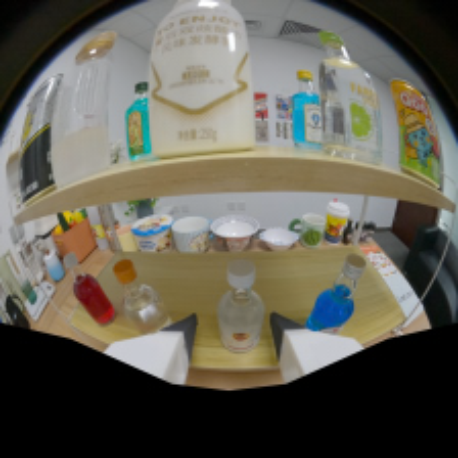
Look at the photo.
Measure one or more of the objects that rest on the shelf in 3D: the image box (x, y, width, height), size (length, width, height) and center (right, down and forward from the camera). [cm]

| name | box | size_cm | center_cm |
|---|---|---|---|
| clear bottle with white cap | [219, 260, 47, 92] | [3.4, 2.7, 9.8] | [1.0, 7.3, 12.9] |
| blue liquid bottle | [305, 254, 61, 79] | [3.9, 2.3, 9.9] | [9.0, 7.1, 12.3] |
| clear bottle with orange cap | [112, 260, 60, 73] | [3.6, 2.3, 9.7] | [-7.3, 7.5, 13.5] |

